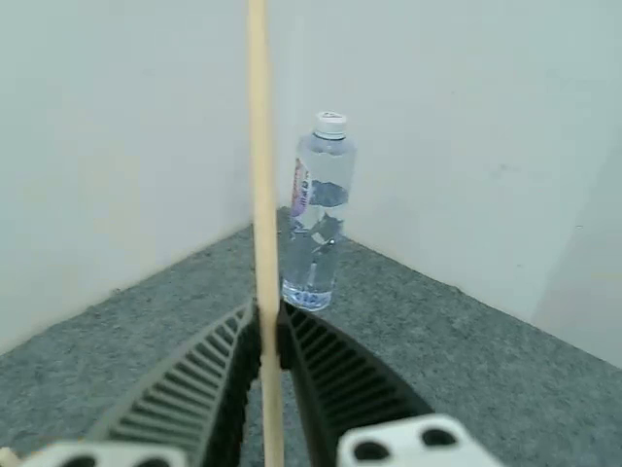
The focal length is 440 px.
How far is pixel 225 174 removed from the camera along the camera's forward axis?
608 millimetres

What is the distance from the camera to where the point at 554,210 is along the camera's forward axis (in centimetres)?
50.8

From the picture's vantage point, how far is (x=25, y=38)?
1.154ft

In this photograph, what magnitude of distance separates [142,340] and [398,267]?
35.8cm

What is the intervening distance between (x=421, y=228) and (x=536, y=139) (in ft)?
0.604

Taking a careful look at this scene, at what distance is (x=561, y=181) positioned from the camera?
493mm

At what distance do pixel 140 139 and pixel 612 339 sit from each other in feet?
1.937

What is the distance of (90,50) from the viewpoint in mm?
398

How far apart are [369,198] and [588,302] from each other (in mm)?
303

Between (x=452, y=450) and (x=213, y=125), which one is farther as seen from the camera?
(x=213, y=125)

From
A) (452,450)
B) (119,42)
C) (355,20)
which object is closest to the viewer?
(452,450)

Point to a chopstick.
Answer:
[259,195]

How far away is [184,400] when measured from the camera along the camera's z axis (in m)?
0.087

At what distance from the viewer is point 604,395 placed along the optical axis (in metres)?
0.478

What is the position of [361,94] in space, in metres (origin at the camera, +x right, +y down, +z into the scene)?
(0.070, -0.189, 0.595)

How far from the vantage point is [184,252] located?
1.959ft

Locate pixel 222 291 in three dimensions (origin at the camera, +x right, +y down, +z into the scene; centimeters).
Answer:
(-10.9, 7.1, 54.8)

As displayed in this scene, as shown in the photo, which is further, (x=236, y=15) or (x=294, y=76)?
(x=294, y=76)
